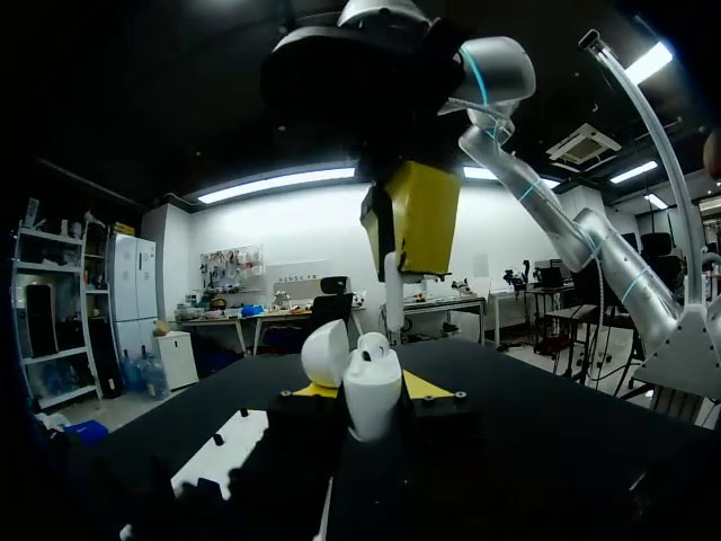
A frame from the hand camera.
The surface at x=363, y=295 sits 289 cm from the camera.
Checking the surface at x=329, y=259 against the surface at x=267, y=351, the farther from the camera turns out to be the surface at x=329, y=259.
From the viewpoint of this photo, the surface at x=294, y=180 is 281 cm away.
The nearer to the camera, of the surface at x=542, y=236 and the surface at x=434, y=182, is the surface at x=434, y=182.
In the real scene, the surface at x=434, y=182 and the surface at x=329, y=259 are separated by 313 cm, point to point.
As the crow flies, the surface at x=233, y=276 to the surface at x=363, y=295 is 195 cm.
